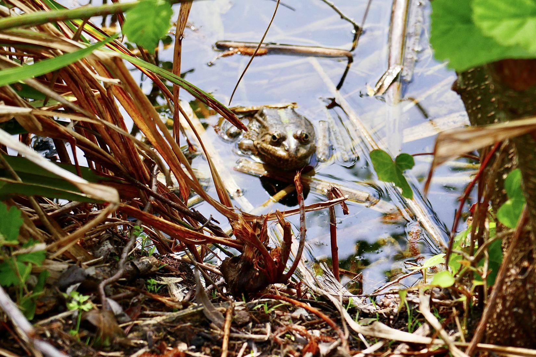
Question: Tell which is farther away: the wet stick at x=334, y=238 or the thin twig at x=126, y=248.
Answer: The wet stick.

Question: How far is the dry grass blade at x=208, y=304 from where the picture was taken? Use meters. Roughly is fine.
Answer: 0.41 m.

